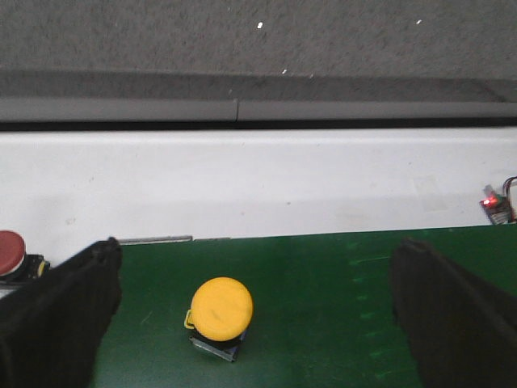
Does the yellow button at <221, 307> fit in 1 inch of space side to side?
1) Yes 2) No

2

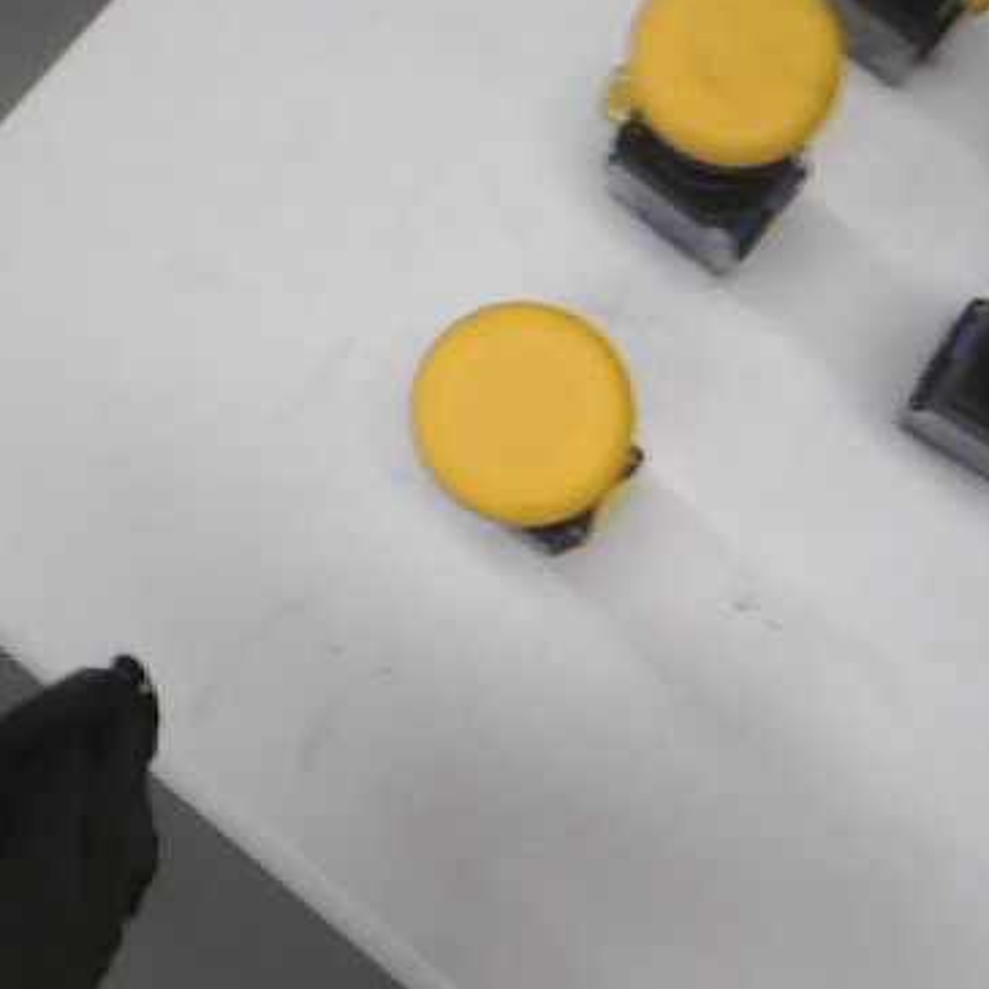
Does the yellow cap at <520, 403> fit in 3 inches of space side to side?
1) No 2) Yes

2

